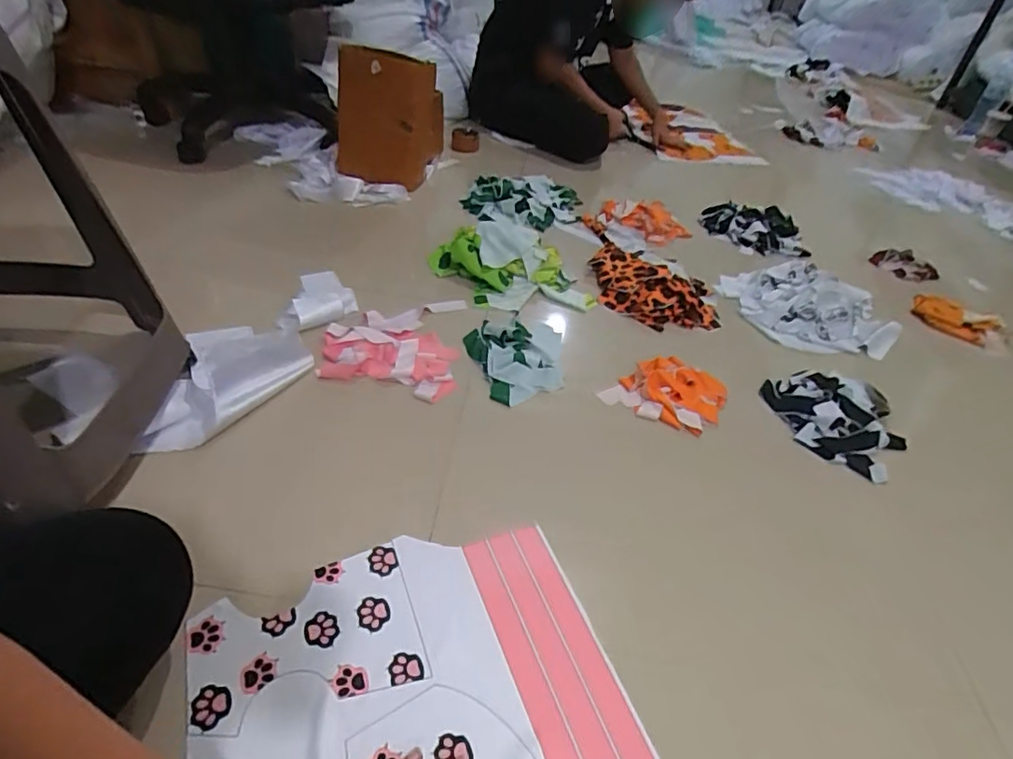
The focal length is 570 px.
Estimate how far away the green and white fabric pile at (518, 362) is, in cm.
94.8
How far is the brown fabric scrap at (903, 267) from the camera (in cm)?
138.8
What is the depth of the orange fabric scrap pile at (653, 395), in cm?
92.7
